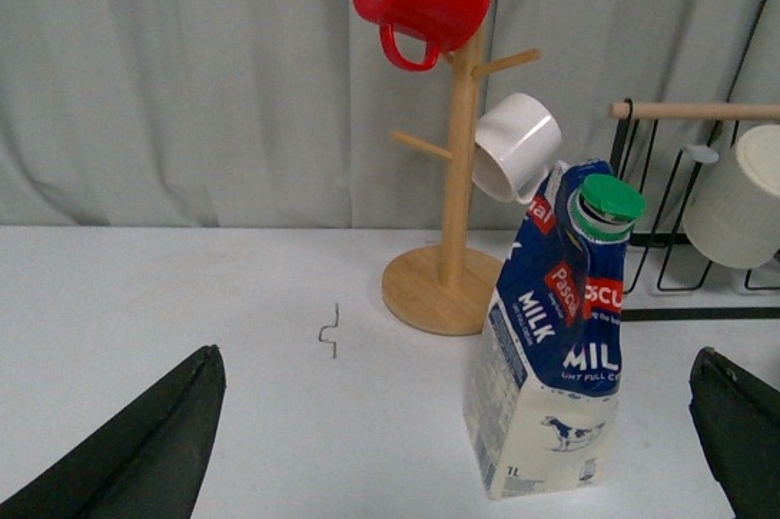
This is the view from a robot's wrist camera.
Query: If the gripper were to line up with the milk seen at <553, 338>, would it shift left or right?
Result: right
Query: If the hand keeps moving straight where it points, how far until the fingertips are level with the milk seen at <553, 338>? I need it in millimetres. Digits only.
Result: 160
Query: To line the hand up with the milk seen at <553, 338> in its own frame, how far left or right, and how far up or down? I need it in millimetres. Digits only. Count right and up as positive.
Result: 76, -134
